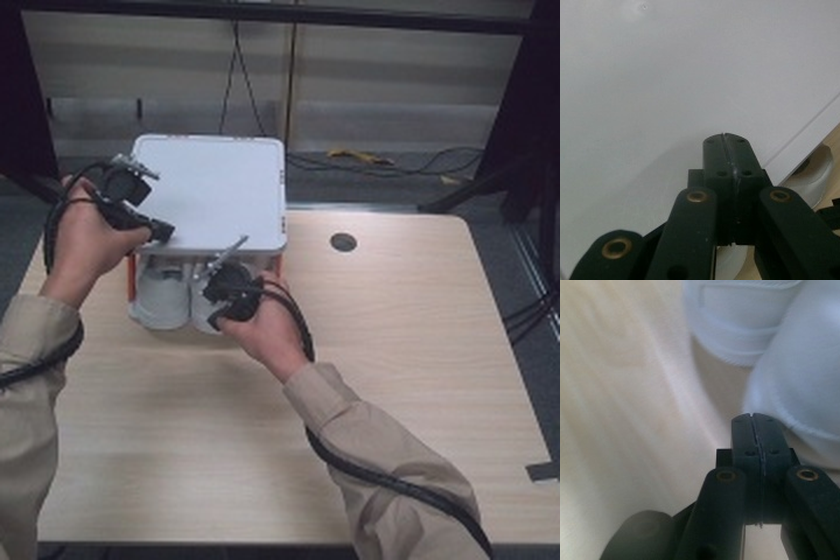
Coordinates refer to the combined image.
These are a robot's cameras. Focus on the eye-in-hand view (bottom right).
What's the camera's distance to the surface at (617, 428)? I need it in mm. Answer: The camera is 180 millimeters from the surface at (617, 428).
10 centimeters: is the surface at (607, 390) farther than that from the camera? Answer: Yes.
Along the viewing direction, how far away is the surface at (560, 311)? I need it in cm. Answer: Roughly 21.4 centimeters from the viewpoint.
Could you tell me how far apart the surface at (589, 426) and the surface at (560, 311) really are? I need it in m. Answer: 0.102 meters
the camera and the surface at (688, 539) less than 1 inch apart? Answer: No.
